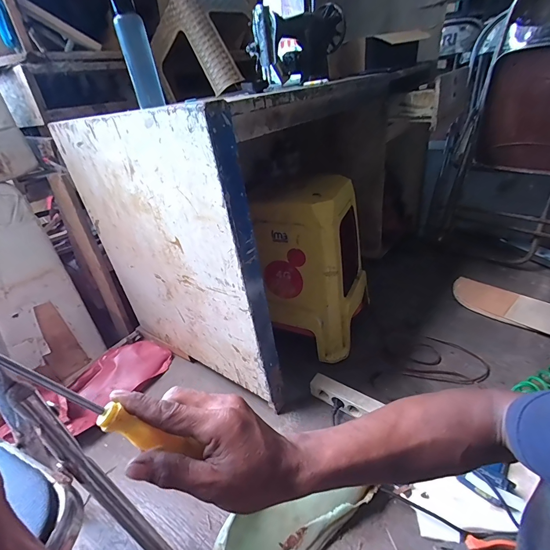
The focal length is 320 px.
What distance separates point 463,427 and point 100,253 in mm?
1087

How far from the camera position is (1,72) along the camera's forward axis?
0.903 metres

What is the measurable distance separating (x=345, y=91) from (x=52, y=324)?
3.808 feet

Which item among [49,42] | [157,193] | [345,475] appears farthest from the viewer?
[49,42]

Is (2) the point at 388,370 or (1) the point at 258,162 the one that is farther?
(1) the point at 258,162

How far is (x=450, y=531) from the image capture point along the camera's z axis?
1.931 ft

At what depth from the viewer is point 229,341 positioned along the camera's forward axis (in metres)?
0.784

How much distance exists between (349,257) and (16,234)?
99.5 cm

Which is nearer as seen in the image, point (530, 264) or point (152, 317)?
point (152, 317)

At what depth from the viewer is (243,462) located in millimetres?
243

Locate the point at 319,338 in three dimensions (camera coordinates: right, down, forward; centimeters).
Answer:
(13.0, 18.6, 95.3)

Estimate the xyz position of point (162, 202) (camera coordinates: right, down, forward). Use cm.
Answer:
(-23.0, -14.8, 66.6)

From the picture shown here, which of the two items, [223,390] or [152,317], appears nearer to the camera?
[223,390]

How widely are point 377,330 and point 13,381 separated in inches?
36.41

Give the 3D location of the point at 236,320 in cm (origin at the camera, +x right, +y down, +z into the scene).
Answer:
(-8.6, 10.0, 71.6)

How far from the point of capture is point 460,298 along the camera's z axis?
3.795ft

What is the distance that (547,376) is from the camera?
0.833 metres

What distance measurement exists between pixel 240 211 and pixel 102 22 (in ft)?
3.084

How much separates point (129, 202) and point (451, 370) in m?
0.956

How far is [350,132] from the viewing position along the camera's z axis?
107.3 cm

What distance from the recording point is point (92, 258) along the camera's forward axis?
1.090 m

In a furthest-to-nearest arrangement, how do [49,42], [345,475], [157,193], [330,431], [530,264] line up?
[530,264], [49,42], [157,193], [330,431], [345,475]

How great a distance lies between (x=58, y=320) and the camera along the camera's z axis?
43.16 inches
